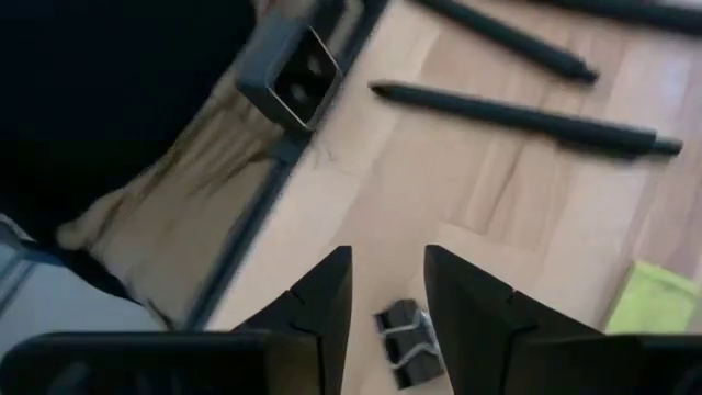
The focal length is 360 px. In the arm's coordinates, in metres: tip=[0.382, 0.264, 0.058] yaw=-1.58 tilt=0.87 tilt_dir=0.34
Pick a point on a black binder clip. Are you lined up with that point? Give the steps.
Black binder clip: at (406, 328)
Spot straight below the gripper: (427, 293)
Gap right in the image ≈ -0.009 m
Gap up in the image ≈ -0.015 m
Image right, in the arm's axes = (cos(yaw), sin(yaw)) = (cos(-1.58), sin(-1.58)) = (-0.009, -1.000)
Image up, in the arm's axes = (-sin(yaw), cos(yaw)) = (1.000, -0.009)
Move = gap right · image right + gap up · image up = -0.009 · (-0.009, -1.000) + (-0.015) · (1.000, -0.009) = (-0.015, 0.009) m
Goal = tip + move = (0.382, 0.264) + (-0.015, 0.009) = (0.367, 0.273) m
Length of the move = √((-0.015)² + 0.009²) = 0.017 m
Lined up (within 0.02 m)? 0.017 < 0.02, so yes
